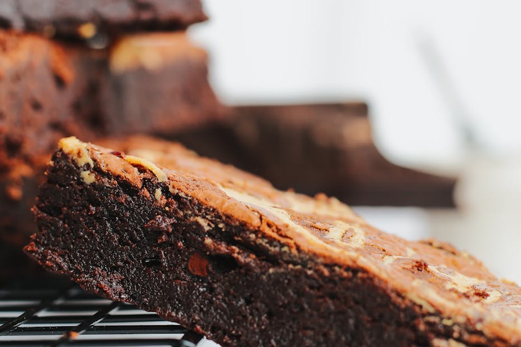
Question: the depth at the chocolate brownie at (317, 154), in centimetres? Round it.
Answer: Roughly 23 cm

